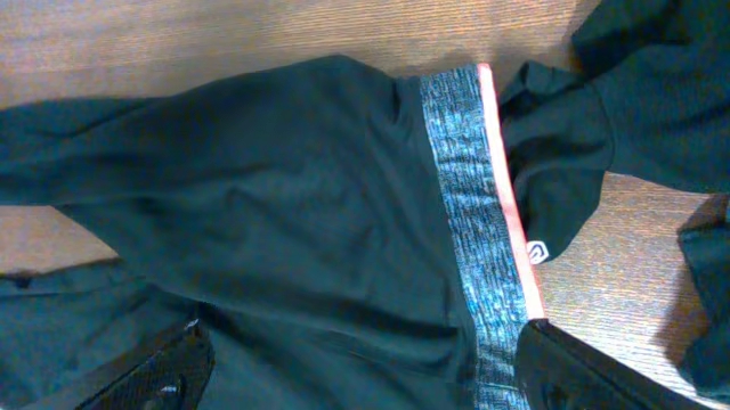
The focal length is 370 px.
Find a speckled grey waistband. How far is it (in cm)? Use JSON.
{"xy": [449, 89], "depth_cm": 23.1}
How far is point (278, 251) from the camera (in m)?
0.282
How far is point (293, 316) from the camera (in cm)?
26.6
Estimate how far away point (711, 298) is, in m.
0.210
